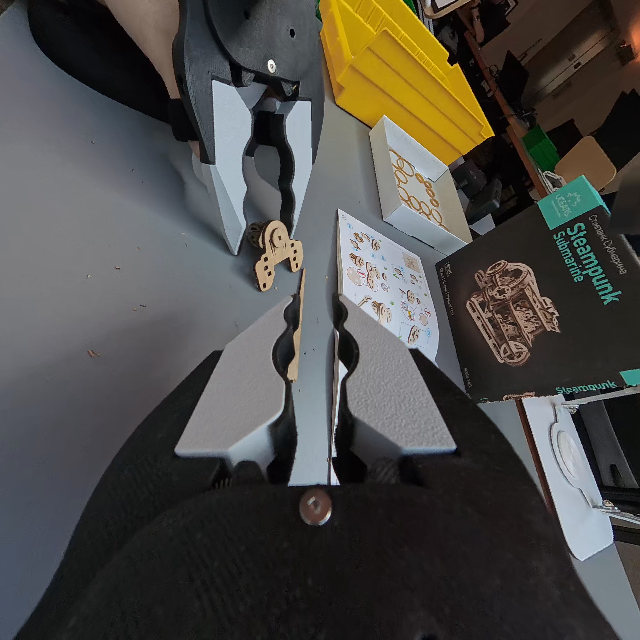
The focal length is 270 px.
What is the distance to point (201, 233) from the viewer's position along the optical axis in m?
0.204

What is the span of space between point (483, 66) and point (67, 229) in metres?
2.924

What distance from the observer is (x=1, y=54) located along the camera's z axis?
0.558 ft

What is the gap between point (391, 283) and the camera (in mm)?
300

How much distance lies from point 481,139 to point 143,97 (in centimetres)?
52.6

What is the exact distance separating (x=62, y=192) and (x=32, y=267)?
2.11 inches

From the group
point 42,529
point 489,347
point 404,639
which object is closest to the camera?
point 404,639

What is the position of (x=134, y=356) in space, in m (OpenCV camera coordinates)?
(-0.105, 0.021, 0.152)

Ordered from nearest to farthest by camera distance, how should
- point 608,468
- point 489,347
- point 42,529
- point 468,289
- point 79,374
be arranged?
point 42,529 < point 79,374 < point 489,347 < point 468,289 < point 608,468

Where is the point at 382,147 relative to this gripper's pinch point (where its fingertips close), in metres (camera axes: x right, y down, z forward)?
(0.091, -0.236, 0.235)

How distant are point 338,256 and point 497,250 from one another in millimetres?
198

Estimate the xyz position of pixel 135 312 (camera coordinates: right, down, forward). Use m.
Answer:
(-0.110, -0.004, 0.160)

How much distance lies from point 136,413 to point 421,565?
0.502 ft

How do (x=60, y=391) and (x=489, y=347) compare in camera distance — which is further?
(x=489, y=347)

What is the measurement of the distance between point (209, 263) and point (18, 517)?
157mm

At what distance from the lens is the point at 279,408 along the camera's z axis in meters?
0.073

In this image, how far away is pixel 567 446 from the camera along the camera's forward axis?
1.293ft

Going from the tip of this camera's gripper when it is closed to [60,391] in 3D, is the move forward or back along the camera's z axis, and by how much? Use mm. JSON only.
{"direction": "back", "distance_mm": 22}

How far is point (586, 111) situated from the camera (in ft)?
14.078

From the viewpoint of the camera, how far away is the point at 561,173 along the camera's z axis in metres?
1.737

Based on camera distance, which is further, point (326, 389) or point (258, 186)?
point (258, 186)

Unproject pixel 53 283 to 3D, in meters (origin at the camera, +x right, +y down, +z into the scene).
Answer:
(-0.143, -0.019, 0.144)

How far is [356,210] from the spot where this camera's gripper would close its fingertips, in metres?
0.222

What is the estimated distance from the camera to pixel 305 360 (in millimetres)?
214

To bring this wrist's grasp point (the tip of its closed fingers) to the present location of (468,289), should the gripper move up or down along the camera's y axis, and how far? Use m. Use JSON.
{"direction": "up", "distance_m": 0.026}

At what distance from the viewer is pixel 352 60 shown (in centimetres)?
35.0

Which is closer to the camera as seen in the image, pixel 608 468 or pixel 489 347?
pixel 489 347
